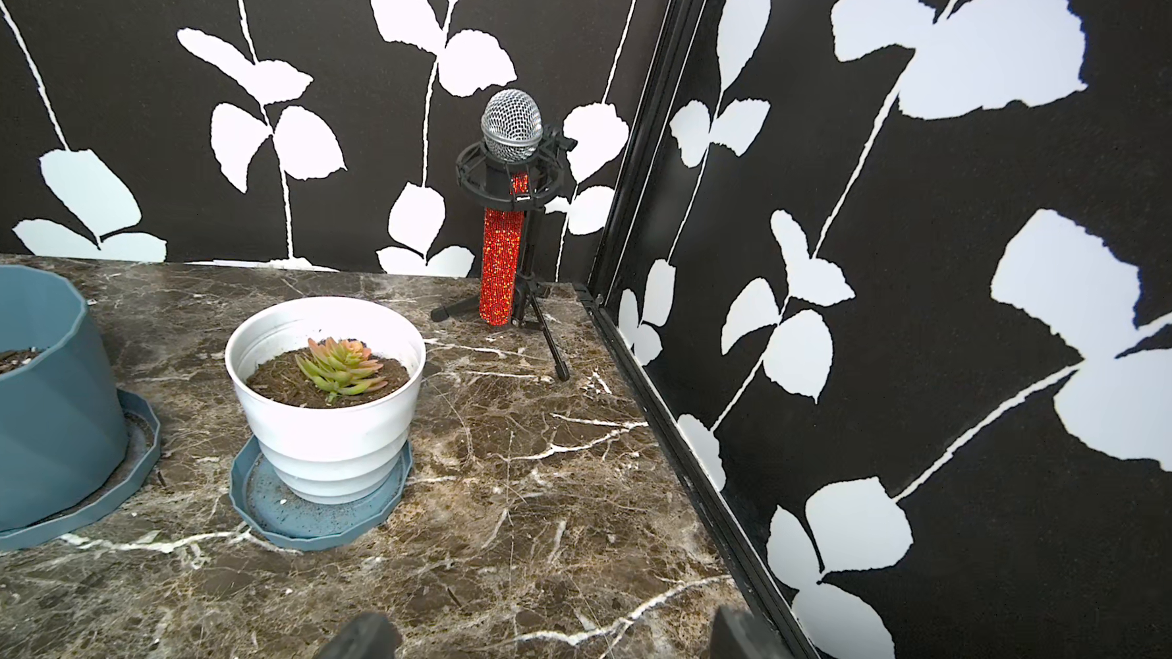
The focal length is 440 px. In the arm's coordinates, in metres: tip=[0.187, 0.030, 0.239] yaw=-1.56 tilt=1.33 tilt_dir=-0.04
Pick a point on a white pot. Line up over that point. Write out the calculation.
White pot: at (329, 450)
Where the gripper would land: below the picture
Offset right in the picture ≈ -0.120 m
Offset up in the picture ≈ 0.156 m
Picture right, in the arm's axes = (cos(yaw), sin(yaw)) = (cos(-1.56), sin(-1.56)) = (0.011, -1.000)
Picture up, in the arm's axes = (-sin(yaw), cos(yaw)) = (1.000, 0.011)
Move = offset right × picture right + offset up × picture up = -0.120 × (0.011, -1.000) + 0.156 × (1.000, 0.011) = (0.155, 0.122) m
New position = tip + move = (0.187, 0.030) + (0.155, 0.122) = (0.342, 0.152) m
Distance to move = √(0.155² + 0.122²) = 0.197 m
Lined up already (within 0.02 m)? 0.197 ≥ 0.02, so no
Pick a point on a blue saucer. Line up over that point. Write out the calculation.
Blue saucer: at (298, 524)
Where the gripper would land: below the picture
Offset right in the picture ≈ -0.151 m
Offset up in the picture ≈ 0.150 m
Picture right, in the arm's axes = (cos(yaw), sin(yaw)) = (cos(-1.56), sin(-1.56)) = (0.011, -1.000)
Picture up, in the arm's axes = (-sin(yaw), cos(yaw)) = (1.000, 0.011)
Move = offset right × picture right + offset up × picture up = -0.151 × (0.011, -1.000) + 0.150 × (1.000, 0.011) = (0.148, 0.153) m
New position = tip + move = (0.187, 0.030) + (0.148, 0.153) = (0.335, 0.183) m
Distance to move = √(0.148² + 0.153²) = 0.213 m
Lined up already (within 0.02 m)? 0.213 ≥ 0.02, so no
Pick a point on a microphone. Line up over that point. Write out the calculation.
Microphone: at (509, 120)
Where the gripper would land: below the picture
Offset right in the picture ≈ -0.035 m
Offset up in the picture ≈ 0.365 m
Picture right, in the arm's axes = (cos(yaw), sin(yaw)) = (cos(-1.56), sin(-1.56)) = (0.011, -1.000)
Picture up, in the arm's axes = (-sin(yaw), cos(yaw)) = (1.000, 0.011)
Move = offset right × picture right + offset up × picture up = -0.035 × (0.011, -1.000) + 0.365 × (1.000, 0.011) = (0.365, 0.039) m
New position = tip + move = (0.187, 0.030) + (0.365, 0.039) = (0.552, 0.069) m
Distance to move = √(0.365² + 0.039²) = 0.367 m
Lined up already (within 0.02 m)? 0.367 ≥ 0.02, so no
